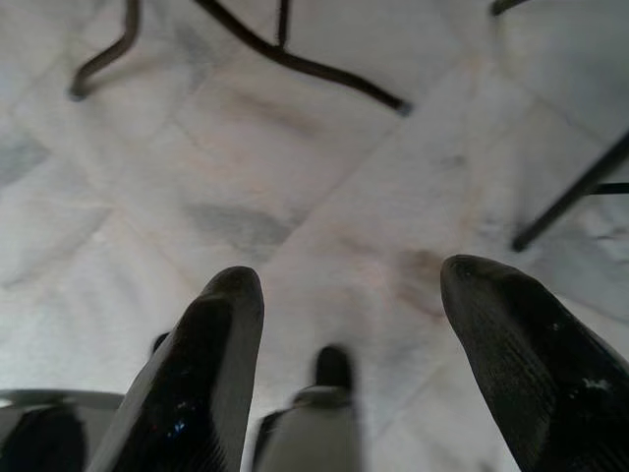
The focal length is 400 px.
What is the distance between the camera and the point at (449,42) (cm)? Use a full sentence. From where the picture was taken, the point at (449,42) is about 77.7 centimetres away.
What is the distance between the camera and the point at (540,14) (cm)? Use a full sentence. From where the picture was taken, the point at (540,14) is about 83.6 centimetres away.
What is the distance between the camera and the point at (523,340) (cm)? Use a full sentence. From where the picture was taken, the point at (523,340) is about 6.5 centimetres away.
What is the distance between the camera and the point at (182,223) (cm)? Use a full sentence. From where the picture was taken, the point at (182,223) is about 70.0 centimetres away.
